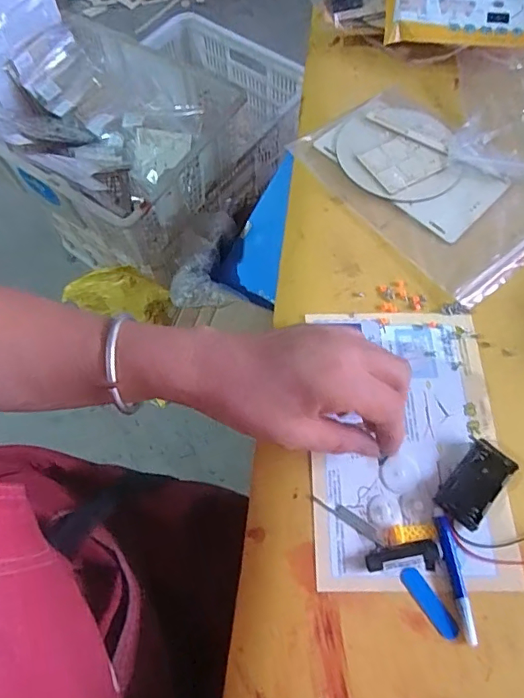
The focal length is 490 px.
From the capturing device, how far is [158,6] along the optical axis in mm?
1895

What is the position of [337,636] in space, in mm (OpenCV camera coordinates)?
(49, 186, 316)

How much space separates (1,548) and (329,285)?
306mm

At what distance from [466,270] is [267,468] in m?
0.241

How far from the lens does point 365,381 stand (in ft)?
0.945

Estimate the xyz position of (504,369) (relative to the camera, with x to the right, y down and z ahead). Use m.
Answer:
(0.192, 0.016, 0.388)

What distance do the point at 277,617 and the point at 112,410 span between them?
90.3 cm

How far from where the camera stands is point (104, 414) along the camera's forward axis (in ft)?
3.745

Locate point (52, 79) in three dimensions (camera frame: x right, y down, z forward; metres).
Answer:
(-0.441, -0.568, 1.033)

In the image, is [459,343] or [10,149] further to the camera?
[10,149]

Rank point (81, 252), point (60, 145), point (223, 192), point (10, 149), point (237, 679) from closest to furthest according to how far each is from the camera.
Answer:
point (237, 679) < point (10, 149) < point (60, 145) < point (223, 192) < point (81, 252)

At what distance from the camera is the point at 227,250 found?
939 mm

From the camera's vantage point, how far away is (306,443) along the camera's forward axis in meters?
0.313

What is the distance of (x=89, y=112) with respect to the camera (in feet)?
3.294

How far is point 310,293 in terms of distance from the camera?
425mm

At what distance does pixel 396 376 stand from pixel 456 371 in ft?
0.335

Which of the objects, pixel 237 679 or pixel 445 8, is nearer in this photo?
pixel 237 679

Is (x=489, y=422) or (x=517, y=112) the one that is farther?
(x=517, y=112)

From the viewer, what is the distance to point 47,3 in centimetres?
98.8

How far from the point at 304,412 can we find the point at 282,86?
1.217 metres

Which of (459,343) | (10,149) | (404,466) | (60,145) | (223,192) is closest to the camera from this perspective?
(404,466)

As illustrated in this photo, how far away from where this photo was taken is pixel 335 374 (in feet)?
0.916

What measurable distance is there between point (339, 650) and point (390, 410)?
15.8 cm
